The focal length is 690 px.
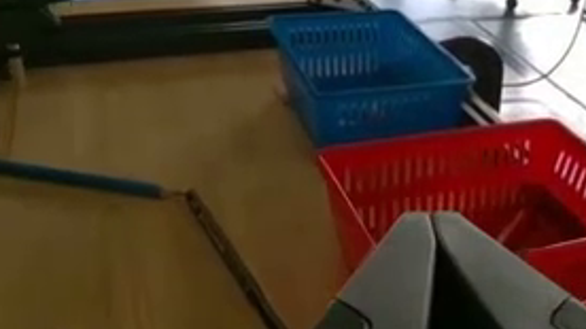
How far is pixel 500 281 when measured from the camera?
0.255 ft

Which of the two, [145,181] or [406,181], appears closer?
[406,181]

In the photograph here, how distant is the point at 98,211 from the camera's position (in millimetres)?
418

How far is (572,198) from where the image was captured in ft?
1.247

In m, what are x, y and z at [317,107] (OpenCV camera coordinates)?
(0.017, -0.037, 0.444)

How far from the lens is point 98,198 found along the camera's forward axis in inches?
16.98

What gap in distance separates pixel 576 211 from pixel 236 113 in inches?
10.24

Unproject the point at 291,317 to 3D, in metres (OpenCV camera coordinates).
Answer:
(0.001, 0.074, 0.343)

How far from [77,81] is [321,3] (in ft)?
0.832

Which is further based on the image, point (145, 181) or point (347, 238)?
point (145, 181)

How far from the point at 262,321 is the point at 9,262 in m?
0.140

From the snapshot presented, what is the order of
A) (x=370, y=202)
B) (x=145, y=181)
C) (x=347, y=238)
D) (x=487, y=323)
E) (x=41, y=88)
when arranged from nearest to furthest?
(x=487, y=323) < (x=347, y=238) < (x=370, y=202) < (x=145, y=181) < (x=41, y=88)

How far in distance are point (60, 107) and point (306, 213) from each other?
0.228 m

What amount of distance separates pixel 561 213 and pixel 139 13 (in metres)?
0.451

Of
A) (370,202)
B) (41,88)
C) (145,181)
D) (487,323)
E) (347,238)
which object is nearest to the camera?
(487,323)

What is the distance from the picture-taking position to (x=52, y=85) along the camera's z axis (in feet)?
1.868

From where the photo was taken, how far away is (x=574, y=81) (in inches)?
101.62

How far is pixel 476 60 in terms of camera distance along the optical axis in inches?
21.53

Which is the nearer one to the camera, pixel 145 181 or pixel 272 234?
pixel 272 234

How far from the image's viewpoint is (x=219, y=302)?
35.2cm

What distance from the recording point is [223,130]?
1.653 feet

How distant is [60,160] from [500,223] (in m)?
0.283

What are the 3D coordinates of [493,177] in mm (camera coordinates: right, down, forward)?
(119, 8, 400)
